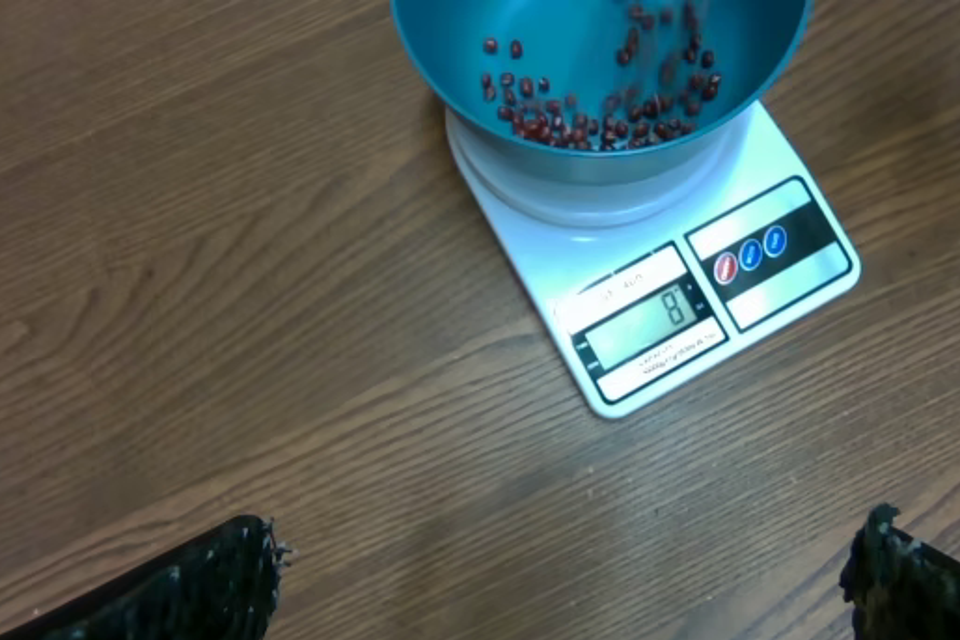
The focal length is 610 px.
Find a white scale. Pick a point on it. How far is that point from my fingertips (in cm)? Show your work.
Where the fingertips would meet: pixel (565, 551), depth ≈ 9.5 cm
White scale: pixel (677, 262), depth ≈ 29.5 cm
Ahead = object depth - fingertip depth = 29.5 - 9.5 = 20.0 cm
Right of the fingertips ≈ 5.3 cm
Down from the fingertips ≈ -7.0 cm
Straight-line distance = √(ahead² + right² + down²) = √(20.0² + 5.3² + (-7.0)²) = 21.8 cm
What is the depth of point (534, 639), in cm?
28.0
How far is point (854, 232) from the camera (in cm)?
31.9
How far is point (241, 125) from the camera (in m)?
0.341
